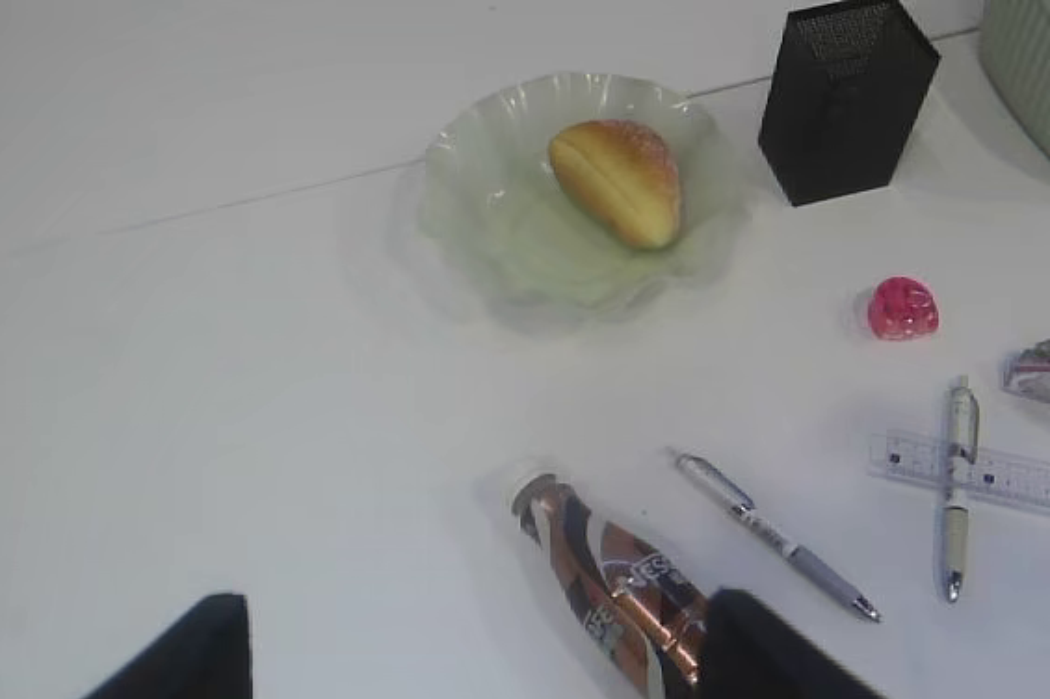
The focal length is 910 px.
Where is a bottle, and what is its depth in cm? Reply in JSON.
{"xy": [627, 593], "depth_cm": 46.0}
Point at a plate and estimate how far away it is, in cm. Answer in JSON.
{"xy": [498, 214], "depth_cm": 66.7}
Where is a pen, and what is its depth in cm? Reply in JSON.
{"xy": [692, 465], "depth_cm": 54.4}
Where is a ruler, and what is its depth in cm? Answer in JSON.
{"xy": [1015, 482], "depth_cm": 51.4}
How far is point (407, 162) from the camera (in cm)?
71.5
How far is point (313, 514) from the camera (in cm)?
56.5
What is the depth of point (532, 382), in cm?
59.7
